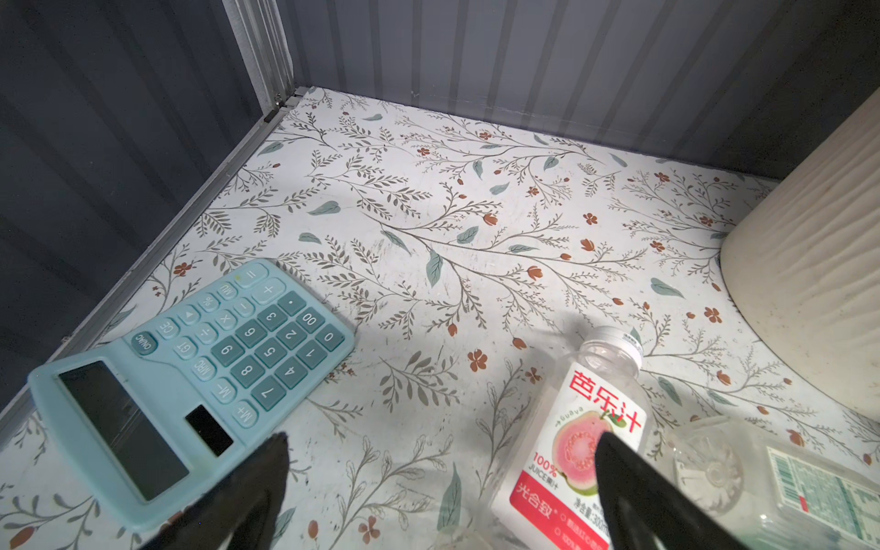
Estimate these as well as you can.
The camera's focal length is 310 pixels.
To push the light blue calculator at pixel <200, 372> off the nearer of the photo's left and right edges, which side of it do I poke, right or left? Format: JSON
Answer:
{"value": "right"}
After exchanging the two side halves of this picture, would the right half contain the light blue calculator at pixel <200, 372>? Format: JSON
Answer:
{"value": "yes"}
